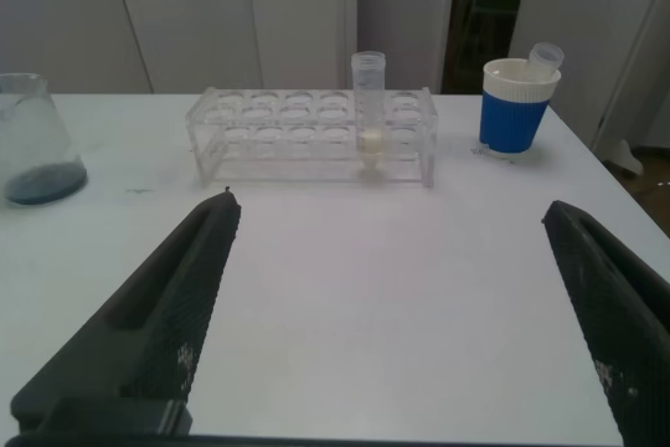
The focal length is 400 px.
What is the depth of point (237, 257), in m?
0.33
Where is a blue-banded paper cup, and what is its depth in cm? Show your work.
Location: (514, 98)
Edges: (516, 155), (523, 60)
Size in the image = sqrt((523 - 516)^2 + (155 - 60)^2) = 95 px
True size ≈ 10.4 cm
Depth = focal length * true size / size in the image = 400 * 10.4 / 95 = 43.8 cm
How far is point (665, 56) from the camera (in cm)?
147.6
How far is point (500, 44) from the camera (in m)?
2.60
